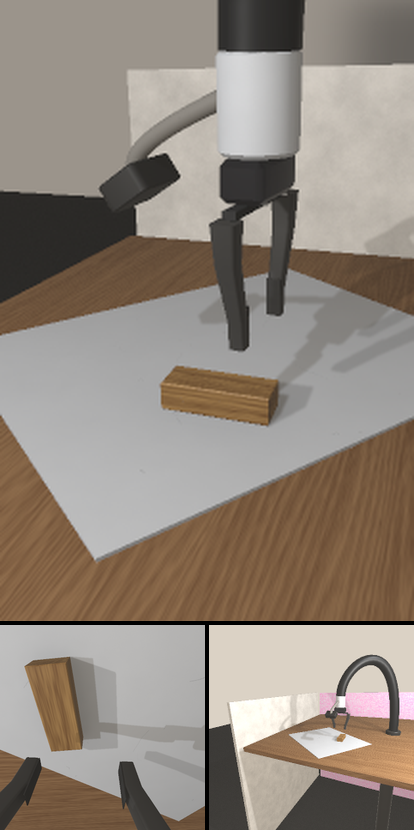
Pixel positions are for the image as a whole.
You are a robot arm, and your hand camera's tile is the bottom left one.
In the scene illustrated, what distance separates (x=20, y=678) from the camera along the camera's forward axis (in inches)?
5.91

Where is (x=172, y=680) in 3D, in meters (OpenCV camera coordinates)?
(0.064, -0.044, 0.157)

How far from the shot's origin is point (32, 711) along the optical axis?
0.169m

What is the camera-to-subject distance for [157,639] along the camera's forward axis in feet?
0.450

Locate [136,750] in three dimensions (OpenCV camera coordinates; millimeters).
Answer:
(41, 29, 203)

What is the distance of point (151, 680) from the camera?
0.513ft

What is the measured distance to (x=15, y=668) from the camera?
5.70 inches

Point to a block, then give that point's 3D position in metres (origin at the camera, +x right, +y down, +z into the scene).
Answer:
(56,702), at (-0.039, -0.021, 0.139)

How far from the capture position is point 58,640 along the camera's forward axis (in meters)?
0.135

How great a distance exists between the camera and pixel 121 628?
0.433 ft

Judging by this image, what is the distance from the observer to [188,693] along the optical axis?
0.540 ft
